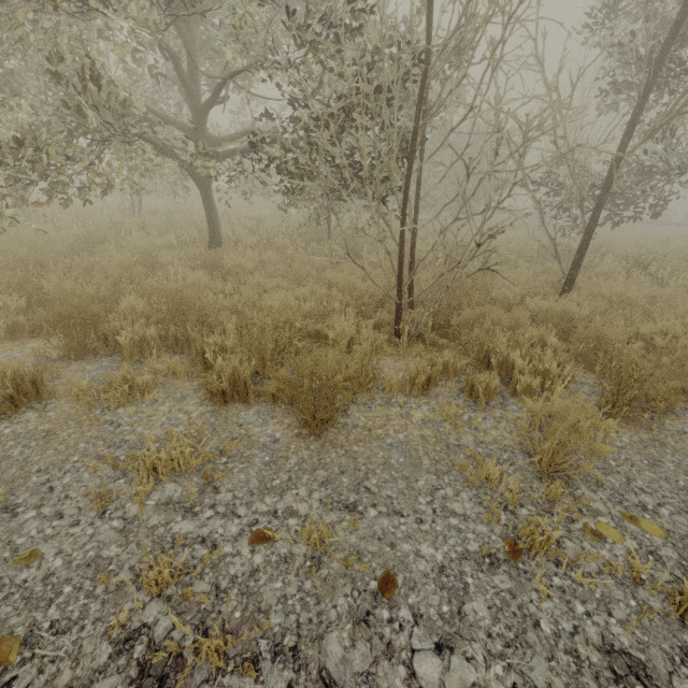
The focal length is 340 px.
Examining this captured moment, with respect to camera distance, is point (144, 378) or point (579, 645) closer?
point (579, 645)

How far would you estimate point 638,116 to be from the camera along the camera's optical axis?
19.2 feet

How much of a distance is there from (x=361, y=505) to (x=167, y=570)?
1.11 m

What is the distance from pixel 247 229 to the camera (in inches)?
368

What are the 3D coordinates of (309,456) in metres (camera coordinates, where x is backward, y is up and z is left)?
(-2.56, -0.84, 0.26)

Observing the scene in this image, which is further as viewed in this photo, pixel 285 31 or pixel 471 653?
pixel 285 31

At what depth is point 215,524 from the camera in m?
2.01

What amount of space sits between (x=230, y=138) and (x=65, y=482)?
299 inches

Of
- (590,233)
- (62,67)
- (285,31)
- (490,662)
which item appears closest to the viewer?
(490,662)

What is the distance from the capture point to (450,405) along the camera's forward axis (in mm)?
3293

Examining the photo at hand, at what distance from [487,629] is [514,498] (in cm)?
88

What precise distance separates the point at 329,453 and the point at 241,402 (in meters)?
1.00

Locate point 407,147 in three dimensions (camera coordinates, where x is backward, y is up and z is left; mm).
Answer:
(-5043, 2876, -938)

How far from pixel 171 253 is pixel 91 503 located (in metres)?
6.68

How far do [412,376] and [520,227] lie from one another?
17.2 m

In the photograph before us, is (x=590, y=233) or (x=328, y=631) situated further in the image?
(x=590, y=233)

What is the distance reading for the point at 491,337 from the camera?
3.71 meters

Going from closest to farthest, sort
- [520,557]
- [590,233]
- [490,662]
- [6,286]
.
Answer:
[490,662] → [520,557] → [6,286] → [590,233]

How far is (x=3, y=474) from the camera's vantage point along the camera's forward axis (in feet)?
7.28

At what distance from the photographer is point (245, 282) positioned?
625cm

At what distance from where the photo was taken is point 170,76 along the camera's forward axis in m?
7.51

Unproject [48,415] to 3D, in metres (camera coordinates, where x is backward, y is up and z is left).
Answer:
(-2.76, -0.57, 2.37)

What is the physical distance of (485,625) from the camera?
1642 mm
